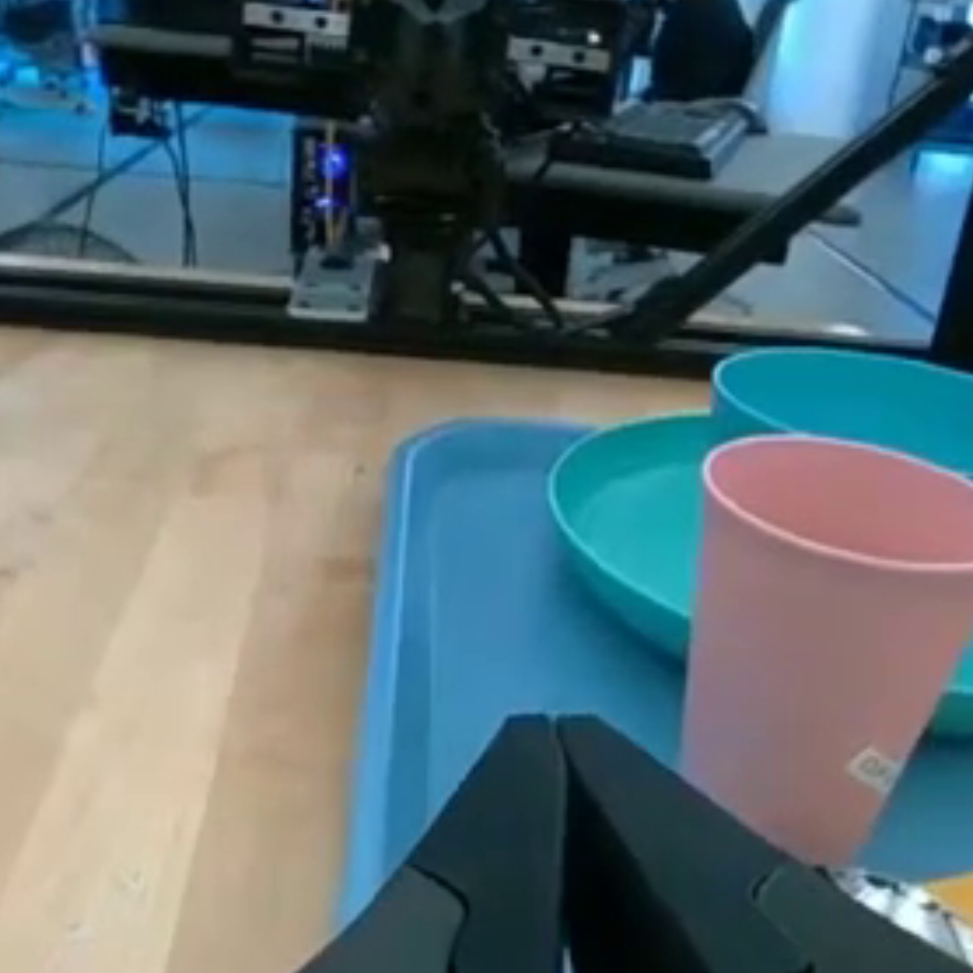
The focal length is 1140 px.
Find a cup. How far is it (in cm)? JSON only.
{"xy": [845, 589], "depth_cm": 27.3}
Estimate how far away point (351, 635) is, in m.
0.440
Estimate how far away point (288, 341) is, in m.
0.752
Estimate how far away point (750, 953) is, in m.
0.062
